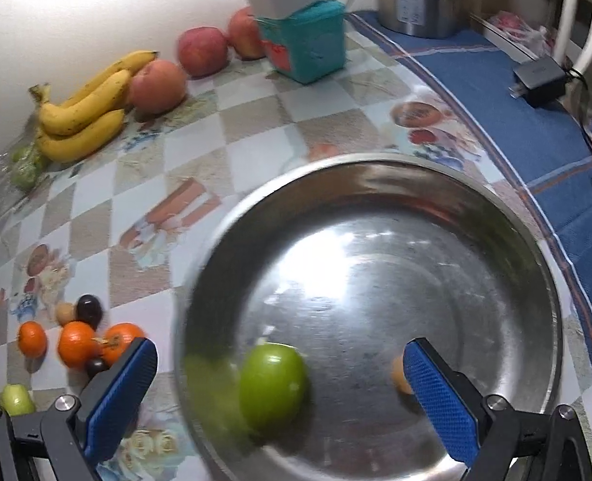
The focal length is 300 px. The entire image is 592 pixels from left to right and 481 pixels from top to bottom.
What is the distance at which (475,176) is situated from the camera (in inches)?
8.21

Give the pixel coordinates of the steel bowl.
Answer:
(535, 281)

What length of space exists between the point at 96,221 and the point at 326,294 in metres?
0.24

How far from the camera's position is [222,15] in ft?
1.12

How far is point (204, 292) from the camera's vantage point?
6.82 inches

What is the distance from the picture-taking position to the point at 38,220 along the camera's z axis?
0.28 meters

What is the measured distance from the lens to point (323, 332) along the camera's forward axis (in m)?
0.18

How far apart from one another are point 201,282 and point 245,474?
117mm

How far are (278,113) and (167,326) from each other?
0.22m

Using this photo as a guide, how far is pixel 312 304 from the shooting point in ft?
0.61

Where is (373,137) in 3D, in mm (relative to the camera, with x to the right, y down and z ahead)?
(68, -89, 240)

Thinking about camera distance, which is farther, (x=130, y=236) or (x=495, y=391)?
(x=130, y=236)

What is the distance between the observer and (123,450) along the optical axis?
0.491 feet

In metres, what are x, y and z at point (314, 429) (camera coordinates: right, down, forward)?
(0.013, 0.110, 0.149)

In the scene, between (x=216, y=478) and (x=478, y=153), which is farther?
(x=478, y=153)

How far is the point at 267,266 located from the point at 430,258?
0.366 ft

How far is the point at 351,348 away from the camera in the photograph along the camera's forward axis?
169 millimetres

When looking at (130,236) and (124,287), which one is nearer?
(124,287)

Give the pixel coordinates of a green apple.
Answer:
(275, 385)
